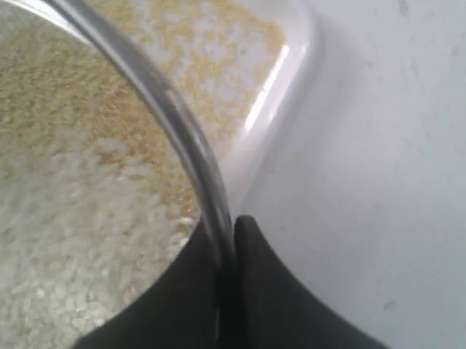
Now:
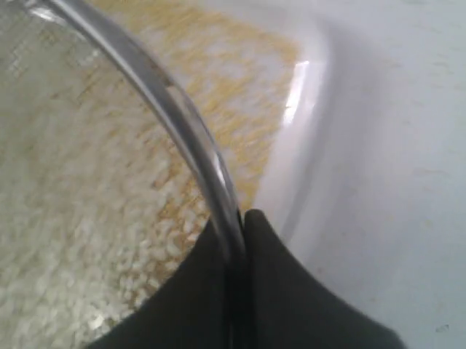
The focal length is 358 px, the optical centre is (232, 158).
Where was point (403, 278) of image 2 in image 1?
[365, 251]
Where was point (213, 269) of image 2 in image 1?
on the gripper
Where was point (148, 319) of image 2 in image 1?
on the gripper
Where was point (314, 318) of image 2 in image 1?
on the gripper
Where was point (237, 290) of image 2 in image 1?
on the gripper
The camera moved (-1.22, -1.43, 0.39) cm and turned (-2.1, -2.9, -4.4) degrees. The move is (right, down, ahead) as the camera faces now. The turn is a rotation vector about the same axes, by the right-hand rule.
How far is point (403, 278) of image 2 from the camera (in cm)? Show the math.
Same point in image 1: (365, 251)
Lens distortion: small
With the camera's turn undone = (365, 251) rotated by (2.1, 2.9, 4.4) degrees = (377, 250)
Parallax in y = 250 − 278 = -28 px
Pixels from centre = 250 − 158 = 92 px
Depth = (focal length × move down − pixels from centre × move ahead) / parallax = (358 × (-1.43) − 92 × 0.39) / (-28) = (-511.94 − 35.88) / (-28) = -547.82 / (-28) = 19.6 cm
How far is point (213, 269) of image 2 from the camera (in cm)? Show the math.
Same point in image 1: it moves with the camera, so can't triangulate
Estimated depth ≈ 8.7 cm
